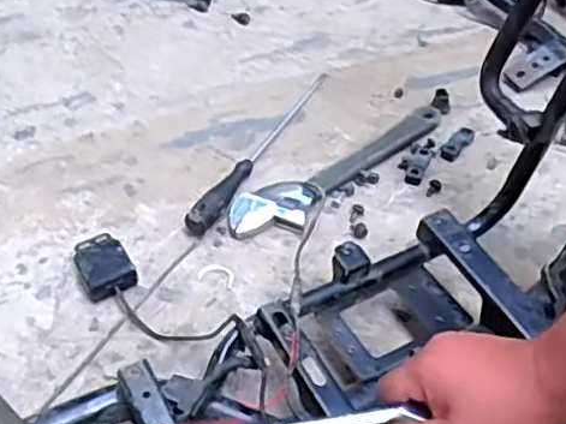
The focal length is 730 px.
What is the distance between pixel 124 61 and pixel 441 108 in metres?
0.41

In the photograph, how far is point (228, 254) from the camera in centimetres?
73.3

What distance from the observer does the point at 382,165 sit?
815mm

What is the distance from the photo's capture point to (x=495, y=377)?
427mm

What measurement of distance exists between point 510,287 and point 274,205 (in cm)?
26.2

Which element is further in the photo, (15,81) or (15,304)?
(15,81)

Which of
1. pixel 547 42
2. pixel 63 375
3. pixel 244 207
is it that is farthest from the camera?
pixel 547 42

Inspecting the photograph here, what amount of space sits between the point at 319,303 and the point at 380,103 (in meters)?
0.36

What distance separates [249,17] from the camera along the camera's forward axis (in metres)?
1.01

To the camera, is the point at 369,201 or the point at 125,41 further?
the point at 125,41

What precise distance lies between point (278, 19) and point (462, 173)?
1.189 ft

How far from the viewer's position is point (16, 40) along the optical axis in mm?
994

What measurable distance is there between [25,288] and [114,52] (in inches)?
15.32

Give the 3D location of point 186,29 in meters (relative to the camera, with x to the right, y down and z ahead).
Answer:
(-0.132, -0.250, 1.000)

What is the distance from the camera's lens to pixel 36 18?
1.03 meters

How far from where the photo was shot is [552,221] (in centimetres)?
74.7

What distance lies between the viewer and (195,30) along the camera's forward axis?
3.278 ft

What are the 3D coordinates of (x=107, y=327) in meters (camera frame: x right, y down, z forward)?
(-0.165, 0.108, 0.677)

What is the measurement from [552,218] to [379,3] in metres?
0.43

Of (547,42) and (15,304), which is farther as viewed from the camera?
(547,42)

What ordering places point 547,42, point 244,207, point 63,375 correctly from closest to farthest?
point 63,375 → point 244,207 → point 547,42

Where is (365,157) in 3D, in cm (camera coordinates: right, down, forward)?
(9.2, -6.0, 81.0)

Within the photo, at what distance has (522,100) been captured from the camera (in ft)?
2.90
